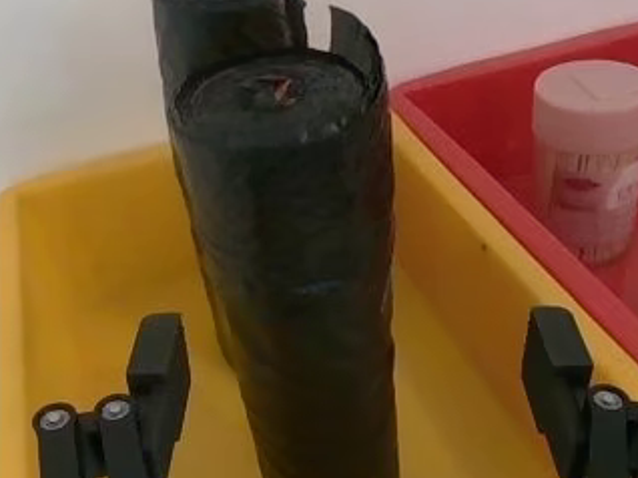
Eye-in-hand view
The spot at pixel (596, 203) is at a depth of 13.9 in.
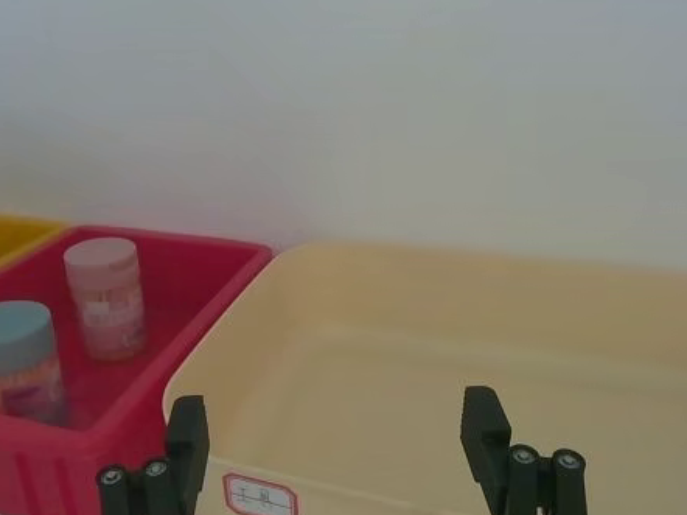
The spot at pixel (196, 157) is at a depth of 18.3 in.
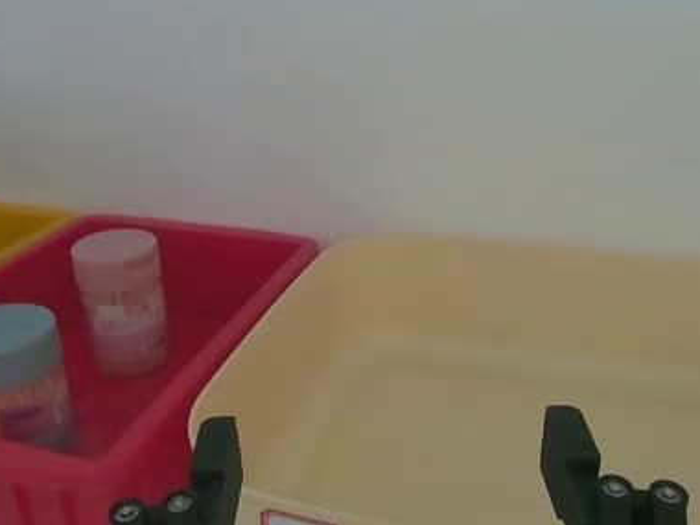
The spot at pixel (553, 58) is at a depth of 15.4 in.
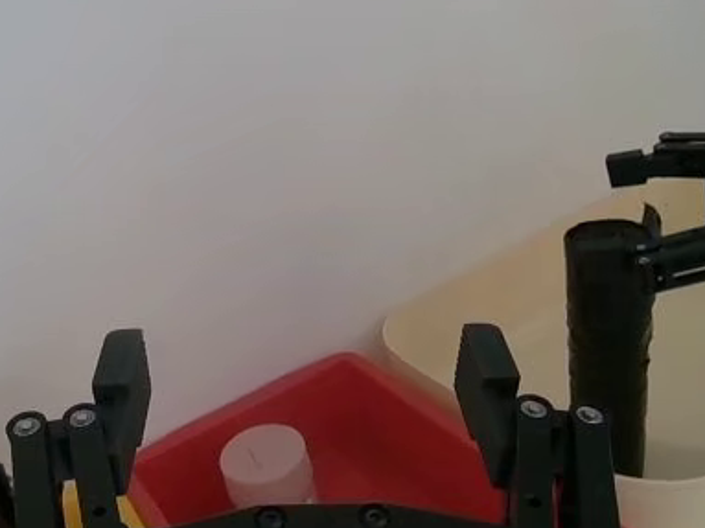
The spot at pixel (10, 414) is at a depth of 14.8 in.
